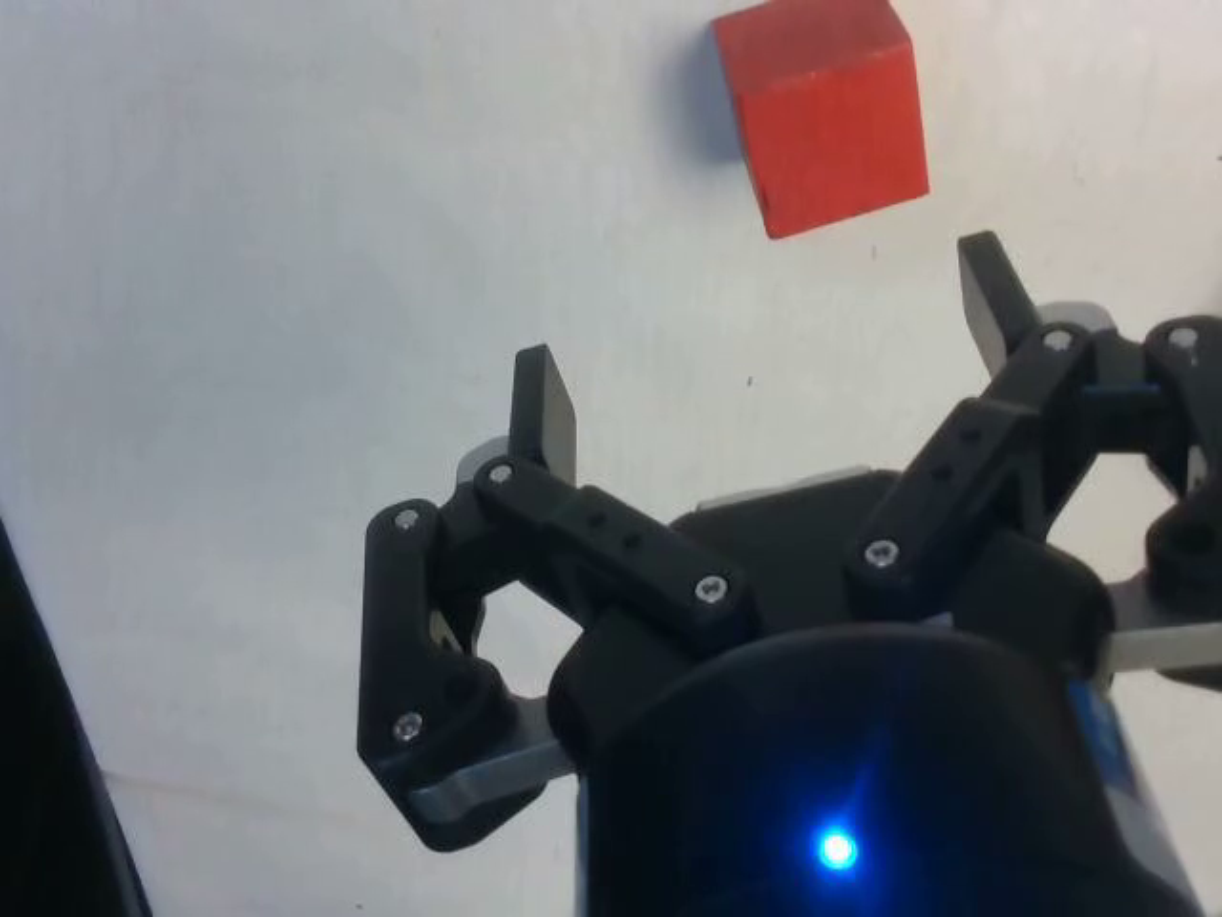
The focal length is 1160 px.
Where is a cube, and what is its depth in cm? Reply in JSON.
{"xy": [820, 111], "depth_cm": 32.3}
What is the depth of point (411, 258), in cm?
40.5
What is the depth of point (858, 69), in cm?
31.5
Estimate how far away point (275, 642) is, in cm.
54.3
